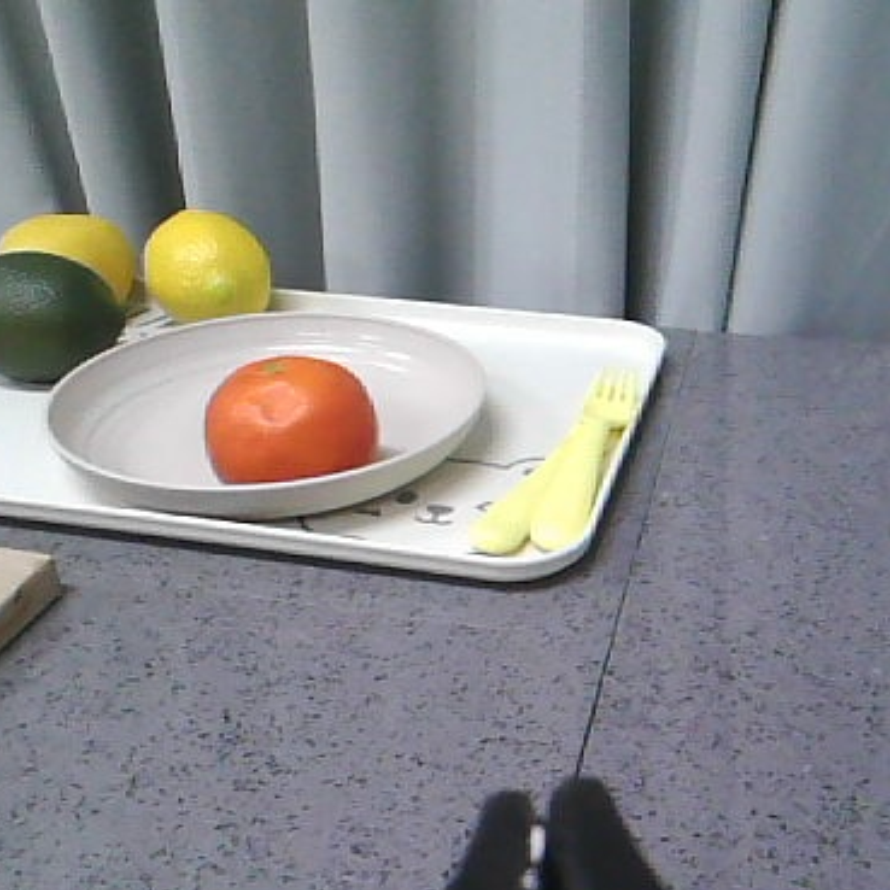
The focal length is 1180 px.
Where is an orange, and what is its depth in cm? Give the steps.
Position in the image: (290, 420)
Edge pixels: (206, 431), (372, 403)
Apparent size = √((372 - 206)² + (431 - 403)²) = 168 px
Physical size ≈ 6.8 cm
Depth = focal length × physical size / apparent size = 1180 × 6.8 / 168 = 47.8 cm
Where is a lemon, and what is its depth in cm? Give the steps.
Position in the image: (203, 264)
Edge pixels: (146, 271), (266, 254)
Apparent size = √((266 - 146)² + (271 - 254)²) = 121 px
Physical size ≈ 6.4 cm
Depth = focal length × physical size / apparent size = 1180 × 6.4 / 121 = 62.4 cm
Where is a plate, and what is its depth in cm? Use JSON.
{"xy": [124, 416], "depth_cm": 58.2}
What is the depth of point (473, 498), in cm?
51.9
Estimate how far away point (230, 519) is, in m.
0.488
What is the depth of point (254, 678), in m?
0.410
